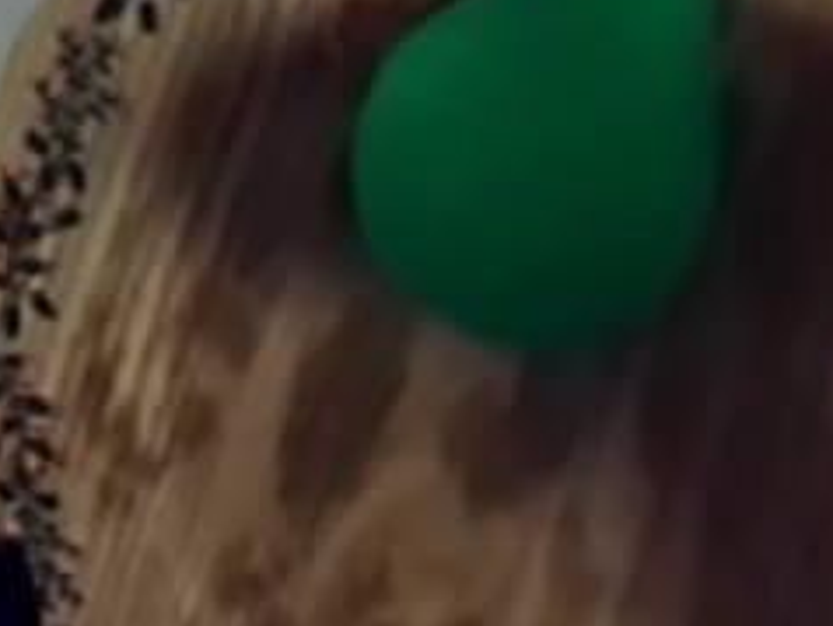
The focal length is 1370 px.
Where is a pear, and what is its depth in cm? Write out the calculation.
Pixel: (551, 152)
Edges: (358, 108), (726, 108)
Span in the image = 726 − 358 = 368 px
Actual span ≈ 6.8 cm
Distance = focal length × actual span / span in the image = 1370 × 6.8 / 368 = 25.3 cm
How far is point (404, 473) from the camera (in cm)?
30.1
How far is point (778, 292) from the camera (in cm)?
27.5
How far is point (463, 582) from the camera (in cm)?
30.4
